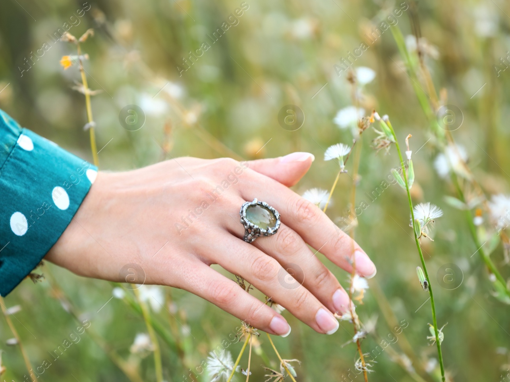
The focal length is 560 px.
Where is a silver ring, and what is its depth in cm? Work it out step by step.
Pixel: (259, 220)
Edges: (240, 206), (275, 233)
Size in pixels = sqrt((275 - 240)^2 + (233 - 206)^2) = 44 px
Physical size ≈ 2.6 cm
Depth = focal length * physical size / size in pixels = 560 * 2.6 / 44 = 33.1 cm
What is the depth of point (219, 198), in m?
0.347
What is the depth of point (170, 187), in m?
0.357
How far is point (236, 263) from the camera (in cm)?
33.1
